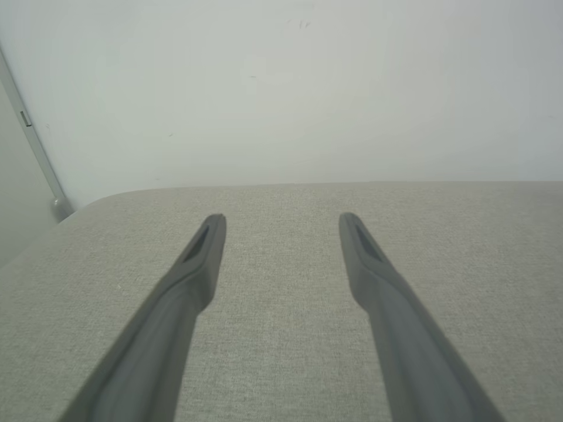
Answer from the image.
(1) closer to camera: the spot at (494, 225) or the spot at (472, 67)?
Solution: spot at (494, 225)
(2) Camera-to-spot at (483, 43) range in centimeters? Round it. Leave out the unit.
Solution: 53
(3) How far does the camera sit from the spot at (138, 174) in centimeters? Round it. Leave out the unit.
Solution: 76
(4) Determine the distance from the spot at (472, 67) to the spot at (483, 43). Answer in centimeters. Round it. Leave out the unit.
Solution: 4
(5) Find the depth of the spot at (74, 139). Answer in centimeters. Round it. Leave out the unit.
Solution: 72
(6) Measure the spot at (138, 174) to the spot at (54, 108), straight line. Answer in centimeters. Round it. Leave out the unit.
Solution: 24
